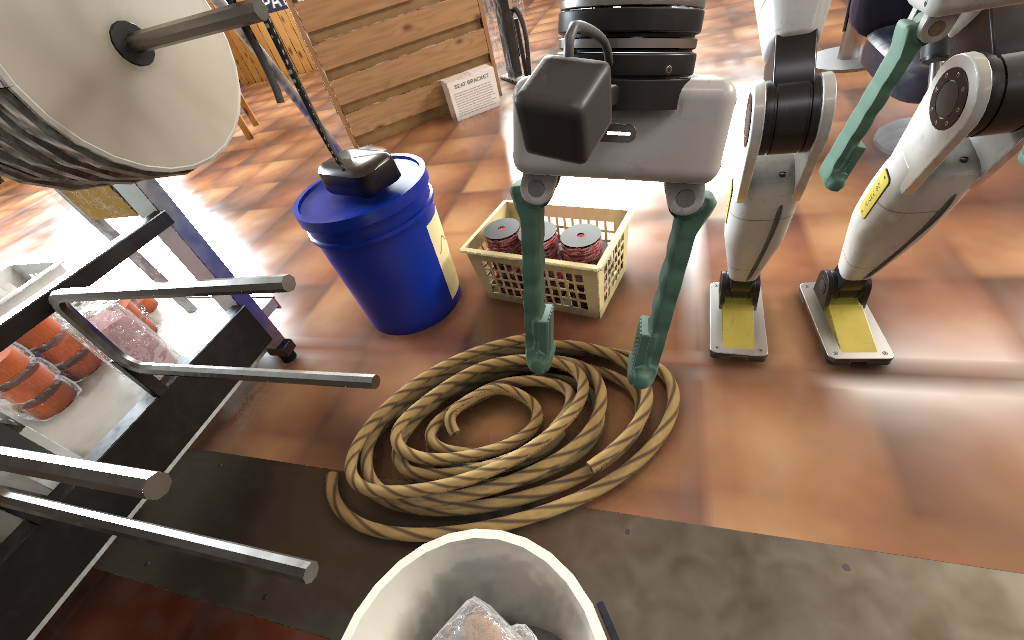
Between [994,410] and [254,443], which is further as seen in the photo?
[254,443]

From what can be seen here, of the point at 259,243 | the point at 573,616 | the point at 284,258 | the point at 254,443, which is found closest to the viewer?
the point at 573,616

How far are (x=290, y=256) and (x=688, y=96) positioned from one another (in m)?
1.742

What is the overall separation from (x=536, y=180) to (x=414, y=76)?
243.0 cm

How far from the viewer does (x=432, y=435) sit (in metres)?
0.891

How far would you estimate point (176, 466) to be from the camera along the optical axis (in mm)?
1035

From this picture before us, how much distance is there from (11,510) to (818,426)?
1312 mm

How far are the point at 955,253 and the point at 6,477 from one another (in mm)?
1994

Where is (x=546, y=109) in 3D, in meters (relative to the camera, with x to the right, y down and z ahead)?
(0.010, -0.063, 0.134)

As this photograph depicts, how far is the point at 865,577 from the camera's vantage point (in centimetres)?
61.4

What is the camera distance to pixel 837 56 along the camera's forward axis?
6.133ft

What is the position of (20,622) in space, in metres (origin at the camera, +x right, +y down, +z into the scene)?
(-0.773, 0.476, 0.698)

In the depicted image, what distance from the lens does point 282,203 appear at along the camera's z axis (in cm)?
206.9

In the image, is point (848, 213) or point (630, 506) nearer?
point (630, 506)

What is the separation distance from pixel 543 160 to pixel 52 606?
1.083m

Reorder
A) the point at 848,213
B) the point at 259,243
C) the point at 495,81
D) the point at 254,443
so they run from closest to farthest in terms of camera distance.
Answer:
the point at 254,443
the point at 848,213
the point at 259,243
the point at 495,81

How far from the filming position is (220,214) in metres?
2.139

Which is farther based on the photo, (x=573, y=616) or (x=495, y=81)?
(x=495, y=81)

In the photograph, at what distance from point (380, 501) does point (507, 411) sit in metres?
0.301

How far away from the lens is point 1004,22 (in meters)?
0.478

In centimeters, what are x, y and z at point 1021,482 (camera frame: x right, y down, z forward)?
(75.2, 24.0, 65.5)

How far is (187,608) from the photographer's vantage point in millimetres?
788

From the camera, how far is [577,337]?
105.6cm
